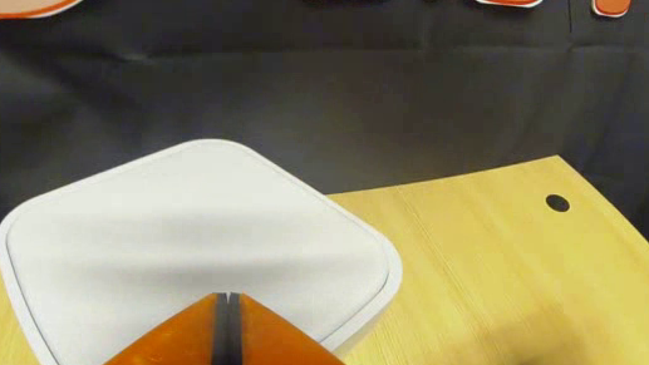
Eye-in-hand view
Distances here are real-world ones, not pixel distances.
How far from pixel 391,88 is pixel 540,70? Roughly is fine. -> 30 centimeters
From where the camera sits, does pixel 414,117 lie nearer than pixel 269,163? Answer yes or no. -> no
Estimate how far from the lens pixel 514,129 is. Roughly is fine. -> 71 centimeters
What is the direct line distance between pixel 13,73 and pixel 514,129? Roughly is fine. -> 82 centimeters
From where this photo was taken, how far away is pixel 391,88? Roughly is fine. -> 54 centimeters
